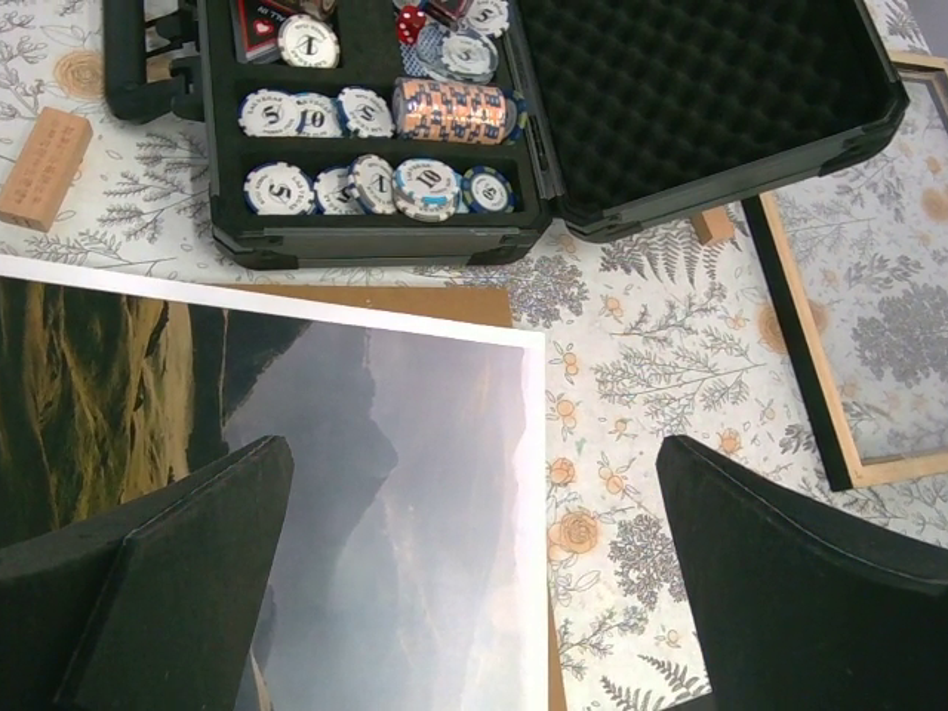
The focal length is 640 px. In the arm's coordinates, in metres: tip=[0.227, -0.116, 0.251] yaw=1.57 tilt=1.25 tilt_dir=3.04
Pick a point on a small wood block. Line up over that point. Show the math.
Small wood block: pixel (713, 233)
Going straight down, the gripper lands at: (353, 534)
Error right in the image ≈ 0.269 m
Error up in the image ≈ 0.247 m
Image right, in the arm's axes = (cos(yaw), sin(yaw)) = (cos(1.57), sin(1.57)) = (0.001, 1.000)
Image up, in the arm's axes = (-sin(yaw), cos(yaw)) = (-1.000, 0.001)
Move = error right · image right + error up · image up = 0.269 · (0.001, 1.000) + 0.247 · (-1.000, 0.001) = (-0.247, 0.269) m
Target = tip + move = (0.227, -0.116) + (-0.247, 0.269) = (-0.020, 0.153) m
Length of the move = √((-0.247)² + 0.269²) = 0.365 m
Already lined up (within 0.02 m)? 0.365 ≥ 0.02, so no
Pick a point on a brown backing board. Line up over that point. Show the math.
Brown backing board: pixel (455, 304)
Going straight down, the gripper lands at: (353, 534)
Error right in the image ≈ 0.056 m
Error up in the image ≈ 0.153 m
Image right, in the arm's axes = (cos(yaw), sin(yaw)) = (cos(1.57), sin(1.57)) = (0.001, 1.000)
Image up, in the arm's axes = (-sin(yaw), cos(yaw)) = (-1.000, 0.001)
Move = error right · image right + error up · image up = 0.056 · (0.001, 1.000) + 0.153 · (-1.000, 0.001) = (-0.153, 0.056) m
Target = tip + move = (0.227, -0.116) + (-0.153, 0.056) = (0.074, -0.060) m
Length of the move = √((-0.153)² + 0.056²) = 0.163 m
Already lined up (within 0.02 m)? 0.163 ≥ 0.02, so no
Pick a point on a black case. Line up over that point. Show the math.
Black case: pixel (708, 99)
Going straight down, the gripper lands at: (353, 534)
Error right in the image ≈ 0.193 m
Error up in the image ≈ 0.271 m
Image right, in the arm's axes = (cos(yaw), sin(yaw)) = (cos(1.57), sin(1.57)) = (0.001, 1.000)
Image up, in the arm's axes = (-sin(yaw), cos(yaw)) = (-1.000, 0.001)
Move = error right · image right + error up · image up = 0.193 · (0.001, 1.000) + 0.271 · (-1.000, 0.001) = (-0.271, 0.193) m
Target = tip + move = (0.227, -0.116) + (-0.271, 0.193) = (-0.044, 0.077) m
Length of the move = √((-0.271)² + 0.193²) = 0.333 m
Already lined up (within 0.02 m)? 0.333 ≥ 0.02, so no
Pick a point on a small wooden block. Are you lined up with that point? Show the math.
Small wooden block: pixel (37, 184)
Going straight down, the gripper lands at: (353, 534)
Error right in the image ≈ -0.196 m
Error up in the image ≈ 0.187 m
Image right, in the arm's axes = (cos(yaw), sin(yaw)) = (cos(1.57), sin(1.57)) = (0.001, 1.000)
Image up, in the arm's axes = (-sin(yaw), cos(yaw)) = (-1.000, 0.001)
Move = error right · image right + error up · image up = -0.196 · (0.001, 1.000) + 0.187 · (-1.000, 0.001) = (-0.187, -0.196) m
Target = tip + move = (0.227, -0.116) + (-0.187, -0.196) = (0.040, -0.312) m
Length of the move = √((-0.187)² + (-0.196)²) = 0.271 m
Lined up (within 0.02 m)? 0.271 ≥ 0.02, so no
